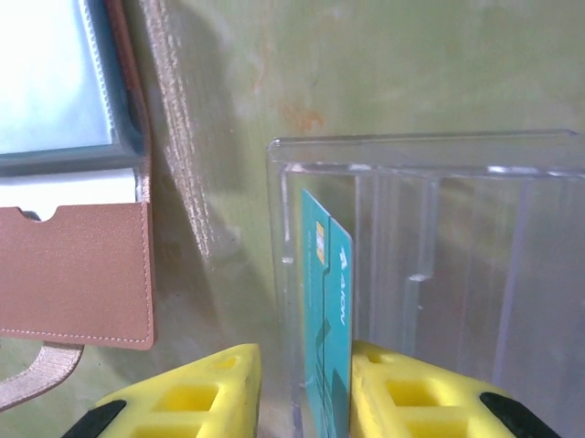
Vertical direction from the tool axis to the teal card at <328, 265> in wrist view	up
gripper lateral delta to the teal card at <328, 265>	0.6 centimeters right
